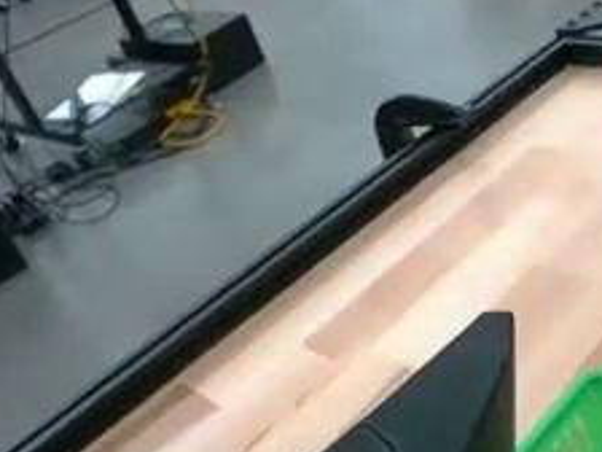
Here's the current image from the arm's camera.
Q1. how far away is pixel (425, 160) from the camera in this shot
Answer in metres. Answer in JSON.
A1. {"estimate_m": 0.648}

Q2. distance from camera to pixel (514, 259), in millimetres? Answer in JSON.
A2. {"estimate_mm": 531}

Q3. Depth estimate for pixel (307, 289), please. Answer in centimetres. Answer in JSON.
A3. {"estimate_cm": 58.3}

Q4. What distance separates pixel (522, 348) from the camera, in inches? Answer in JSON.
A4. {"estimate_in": 18.3}

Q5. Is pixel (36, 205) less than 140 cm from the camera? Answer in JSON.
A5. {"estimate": false}

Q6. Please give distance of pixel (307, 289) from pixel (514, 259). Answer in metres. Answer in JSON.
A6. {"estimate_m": 0.137}

